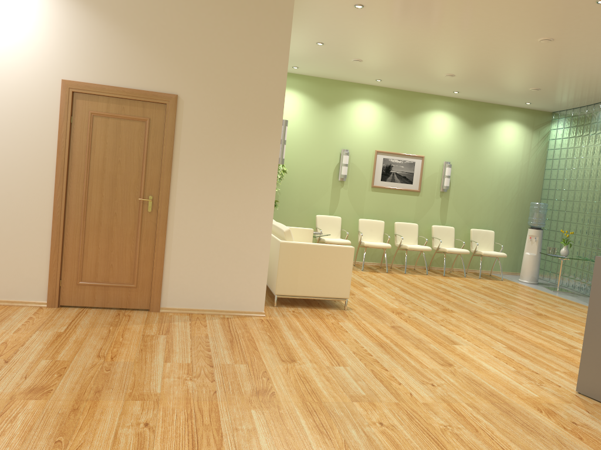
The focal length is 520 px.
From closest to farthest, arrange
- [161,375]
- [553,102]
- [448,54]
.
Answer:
[161,375]
[448,54]
[553,102]

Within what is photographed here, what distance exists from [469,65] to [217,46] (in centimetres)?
414

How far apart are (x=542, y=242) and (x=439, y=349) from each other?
6.69m

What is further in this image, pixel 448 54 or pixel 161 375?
pixel 448 54

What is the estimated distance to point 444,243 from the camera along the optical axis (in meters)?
9.99

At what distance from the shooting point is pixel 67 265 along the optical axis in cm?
491

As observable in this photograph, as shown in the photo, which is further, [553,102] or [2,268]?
[553,102]

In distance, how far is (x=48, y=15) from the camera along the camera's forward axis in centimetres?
467

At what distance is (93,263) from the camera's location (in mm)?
4963

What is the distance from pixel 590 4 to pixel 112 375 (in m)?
5.24

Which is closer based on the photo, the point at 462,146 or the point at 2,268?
the point at 2,268

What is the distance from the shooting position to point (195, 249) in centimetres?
515

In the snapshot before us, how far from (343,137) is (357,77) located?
110 centimetres

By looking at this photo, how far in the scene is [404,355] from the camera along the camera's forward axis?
4.54m

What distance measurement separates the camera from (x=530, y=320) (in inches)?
256

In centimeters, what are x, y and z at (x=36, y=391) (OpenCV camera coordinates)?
(-158, 100, 311)

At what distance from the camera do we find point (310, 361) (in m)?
4.13

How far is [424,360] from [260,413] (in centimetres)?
186

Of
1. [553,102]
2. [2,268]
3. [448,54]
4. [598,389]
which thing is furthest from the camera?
[553,102]

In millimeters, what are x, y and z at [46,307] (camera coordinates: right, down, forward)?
(-2388, 774, 4885)

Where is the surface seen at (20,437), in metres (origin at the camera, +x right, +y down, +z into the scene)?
(-1.39, 1.06, 2.58)

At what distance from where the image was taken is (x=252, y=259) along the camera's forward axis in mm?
5281

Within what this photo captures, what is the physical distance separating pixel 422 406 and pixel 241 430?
128cm
